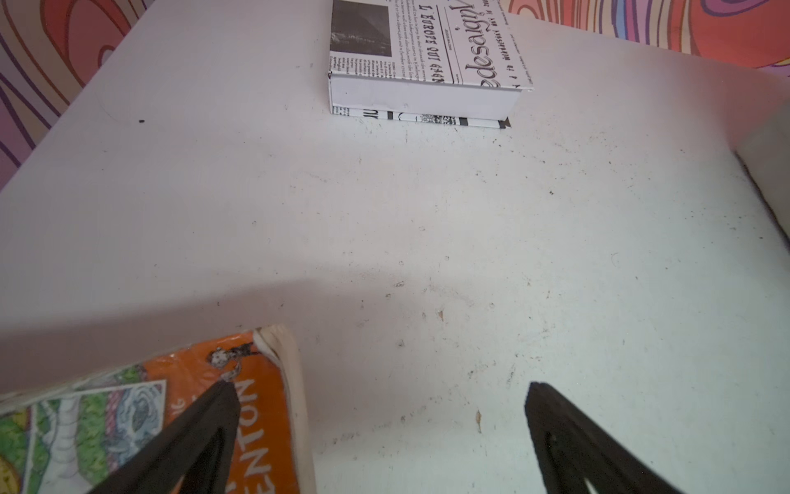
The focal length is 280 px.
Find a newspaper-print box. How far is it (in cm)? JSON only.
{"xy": [423, 64], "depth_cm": 23.8}
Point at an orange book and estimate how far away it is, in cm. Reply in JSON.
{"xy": [149, 419], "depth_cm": 9.6}
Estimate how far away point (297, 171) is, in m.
0.22
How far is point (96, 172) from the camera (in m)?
0.20
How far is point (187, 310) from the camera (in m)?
0.17
